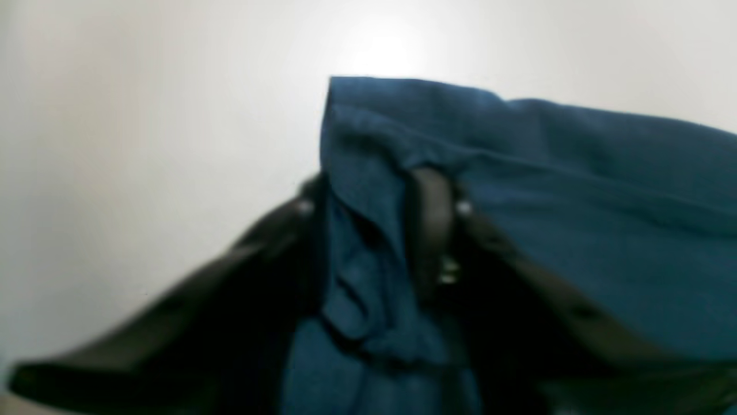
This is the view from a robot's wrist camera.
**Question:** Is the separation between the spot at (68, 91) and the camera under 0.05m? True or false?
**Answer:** false

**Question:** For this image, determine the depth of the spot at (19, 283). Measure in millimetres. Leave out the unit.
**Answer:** 111

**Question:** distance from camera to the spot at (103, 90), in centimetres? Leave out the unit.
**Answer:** 12.0

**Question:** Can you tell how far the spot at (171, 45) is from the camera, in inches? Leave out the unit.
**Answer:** 4.8

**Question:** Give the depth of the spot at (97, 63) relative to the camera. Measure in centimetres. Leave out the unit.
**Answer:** 12.0

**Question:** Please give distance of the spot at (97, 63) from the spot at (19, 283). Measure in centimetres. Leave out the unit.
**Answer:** 8.7

